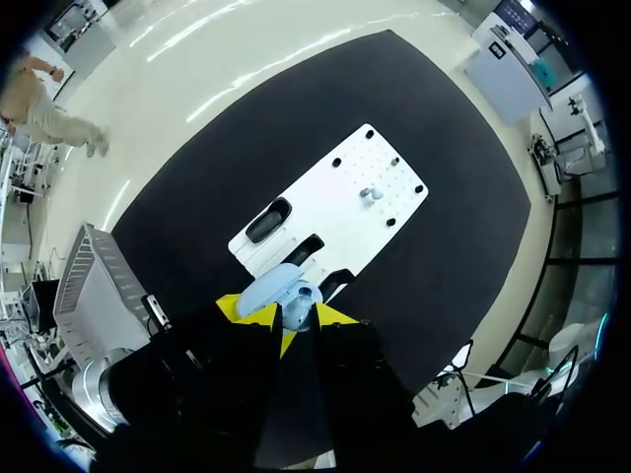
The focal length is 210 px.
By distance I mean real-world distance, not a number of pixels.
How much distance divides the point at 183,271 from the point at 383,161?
35.5cm

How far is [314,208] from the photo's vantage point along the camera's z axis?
0.955 ft

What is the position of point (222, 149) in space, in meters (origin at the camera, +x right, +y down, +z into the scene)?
(-0.129, -0.128, 0.296)

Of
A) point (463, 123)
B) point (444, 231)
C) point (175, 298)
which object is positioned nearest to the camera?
point (175, 298)

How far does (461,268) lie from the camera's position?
300 mm

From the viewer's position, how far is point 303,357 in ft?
0.894

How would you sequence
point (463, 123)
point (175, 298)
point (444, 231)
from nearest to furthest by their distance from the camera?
point (175, 298), point (444, 231), point (463, 123)

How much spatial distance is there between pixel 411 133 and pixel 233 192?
0.326 meters

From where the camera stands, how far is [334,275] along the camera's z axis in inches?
10.53

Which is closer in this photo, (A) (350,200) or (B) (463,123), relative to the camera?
(A) (350,200)

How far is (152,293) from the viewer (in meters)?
0.268

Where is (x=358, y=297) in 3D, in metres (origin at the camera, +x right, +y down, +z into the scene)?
(0.079, 0.098, 0.286)

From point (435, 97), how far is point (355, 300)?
1.532ft

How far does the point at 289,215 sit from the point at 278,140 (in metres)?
0.121

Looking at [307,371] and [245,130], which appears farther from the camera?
[245,130]

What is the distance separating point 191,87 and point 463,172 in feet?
1.896

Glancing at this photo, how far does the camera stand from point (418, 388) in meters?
0.274

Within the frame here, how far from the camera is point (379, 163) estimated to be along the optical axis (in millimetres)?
304

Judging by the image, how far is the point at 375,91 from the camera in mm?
322

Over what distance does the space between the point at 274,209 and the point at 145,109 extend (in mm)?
388

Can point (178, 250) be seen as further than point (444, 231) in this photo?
No

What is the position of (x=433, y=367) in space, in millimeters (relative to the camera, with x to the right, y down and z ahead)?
(251, 266, 280)

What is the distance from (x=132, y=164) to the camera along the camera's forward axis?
284 millimetres
